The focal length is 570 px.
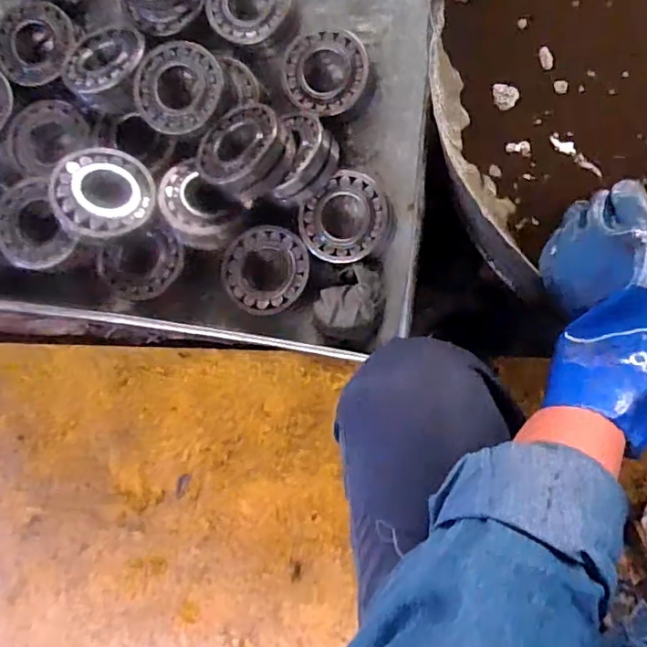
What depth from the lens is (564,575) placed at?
0.866 ft

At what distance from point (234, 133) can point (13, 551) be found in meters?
0.830

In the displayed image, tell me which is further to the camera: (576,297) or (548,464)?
(576,297)

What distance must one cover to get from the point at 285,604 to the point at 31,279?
1.927 ft

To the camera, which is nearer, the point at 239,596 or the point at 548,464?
the point at 548,464

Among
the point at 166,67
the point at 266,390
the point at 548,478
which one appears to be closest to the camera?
the point at 548,478

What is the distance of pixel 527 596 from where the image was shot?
253 mm

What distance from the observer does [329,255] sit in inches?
28.48

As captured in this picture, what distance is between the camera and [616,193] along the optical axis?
1.398 ft

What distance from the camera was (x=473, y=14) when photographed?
1.728ft

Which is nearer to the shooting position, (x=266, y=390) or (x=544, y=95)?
(x=544, y=95)

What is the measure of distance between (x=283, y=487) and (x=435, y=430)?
0.575m

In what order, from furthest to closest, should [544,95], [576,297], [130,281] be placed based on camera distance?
[130,281]
[544,95]
[576,297]

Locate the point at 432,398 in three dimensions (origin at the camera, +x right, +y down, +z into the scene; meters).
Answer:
(0.073, 0.049, 0.370)

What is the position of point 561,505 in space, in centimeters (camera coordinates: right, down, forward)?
(12.4, 9.4, 28.5)

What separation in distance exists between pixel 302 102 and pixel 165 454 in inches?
23.42

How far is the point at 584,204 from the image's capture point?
459mm

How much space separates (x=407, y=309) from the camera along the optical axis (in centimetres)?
63.0

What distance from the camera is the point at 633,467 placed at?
768 millimetres

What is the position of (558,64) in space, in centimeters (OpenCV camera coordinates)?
(22.8, -25.2, 51.3)

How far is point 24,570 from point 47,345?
384 millimetres

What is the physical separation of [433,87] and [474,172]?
0.307 ft

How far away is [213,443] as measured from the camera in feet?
3.109
